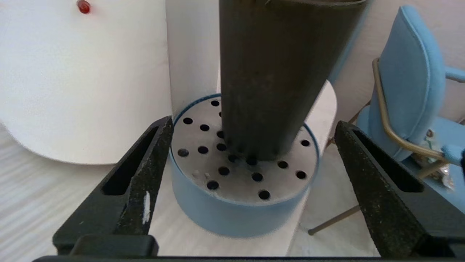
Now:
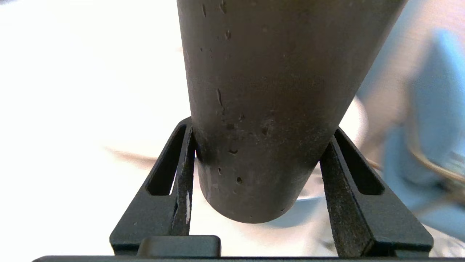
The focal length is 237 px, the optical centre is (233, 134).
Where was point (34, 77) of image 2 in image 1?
out of view
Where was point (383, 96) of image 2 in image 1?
[350, 77]
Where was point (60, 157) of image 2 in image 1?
out of view
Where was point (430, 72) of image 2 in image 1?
[395, 49]
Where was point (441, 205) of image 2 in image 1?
hidden
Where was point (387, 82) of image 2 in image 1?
[354, 62]
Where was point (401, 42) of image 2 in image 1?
[365, 21]
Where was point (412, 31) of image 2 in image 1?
[374, 9]
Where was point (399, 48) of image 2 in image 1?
[363, 27]
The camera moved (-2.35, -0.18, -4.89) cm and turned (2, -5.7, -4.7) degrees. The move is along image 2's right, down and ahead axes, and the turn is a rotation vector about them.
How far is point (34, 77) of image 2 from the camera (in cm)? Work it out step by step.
In image 1: out of view, so can't triangulate
Depth by eye ≈ 40.0 cm
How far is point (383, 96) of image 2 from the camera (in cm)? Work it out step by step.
In image 1: (350, 77)
Lens distortion: small
Corrected for the turn = (350, 77) rotated by (-2, 5.7, 4.7) degrees = (384, 94)
Shift in y = 94 − 96 = -2 px, too small to triangulate
Depth by eye ≈ 113.3 cm
